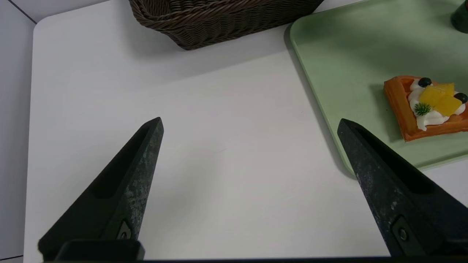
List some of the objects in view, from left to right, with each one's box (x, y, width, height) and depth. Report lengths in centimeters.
brown wicker basket: [130, 0, 194, 50]; 29.7 cm
green tray: [290, 0, 178, 173]; 35.5 cm
waffle with fruit: [384, 76, 84, 65]; 27.0 cm

